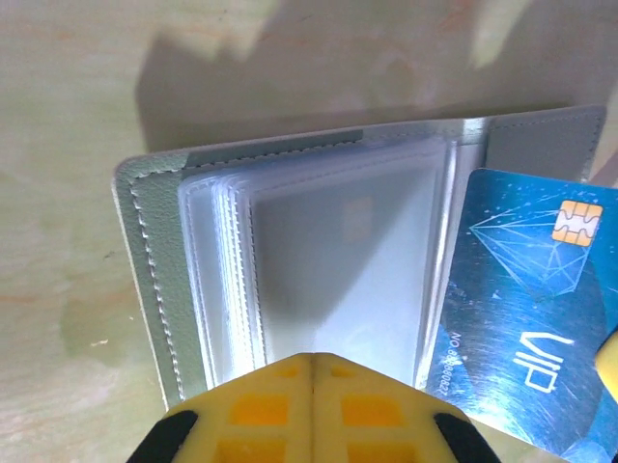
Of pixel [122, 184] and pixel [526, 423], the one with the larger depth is pixel [526, 423].
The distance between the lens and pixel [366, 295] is 10.2 centimeters.
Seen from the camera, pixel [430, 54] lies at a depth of 9.9 centimeters.
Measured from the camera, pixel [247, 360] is 9.2 centimeters away.
